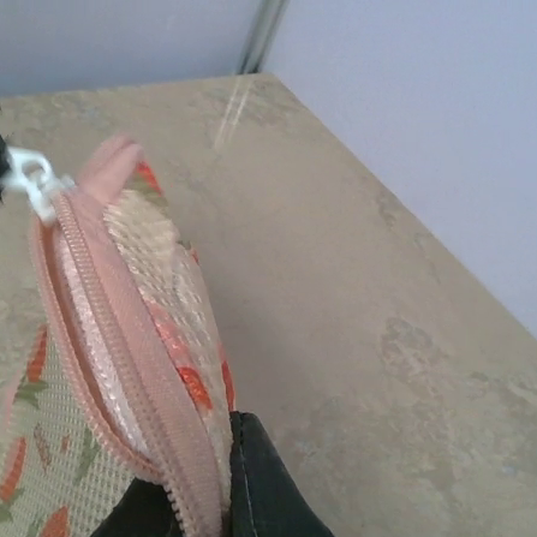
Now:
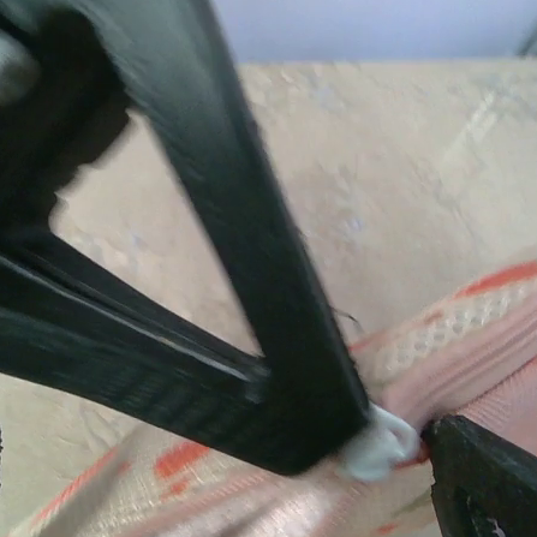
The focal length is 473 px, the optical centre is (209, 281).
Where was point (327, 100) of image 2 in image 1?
[93, 120]
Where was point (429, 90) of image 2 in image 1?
[174, 105]
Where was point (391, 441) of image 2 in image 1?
moved
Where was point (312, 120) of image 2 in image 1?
[84, 138]
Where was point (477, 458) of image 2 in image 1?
on the gripper
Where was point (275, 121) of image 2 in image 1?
[52, 142]
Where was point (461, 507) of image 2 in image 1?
on the gripper
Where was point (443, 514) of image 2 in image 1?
on the gripper
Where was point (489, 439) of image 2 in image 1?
on the gripper
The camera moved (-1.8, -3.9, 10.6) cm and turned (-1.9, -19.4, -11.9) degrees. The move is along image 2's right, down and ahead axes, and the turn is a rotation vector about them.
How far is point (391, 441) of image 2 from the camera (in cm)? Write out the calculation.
In image 1: it moved, so can't triangulate
Depth ≈ 6.7 cm
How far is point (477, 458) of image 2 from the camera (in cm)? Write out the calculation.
In image 1: it moves with the camera, so can't triangulate
Depth ≈ 7.6 cm
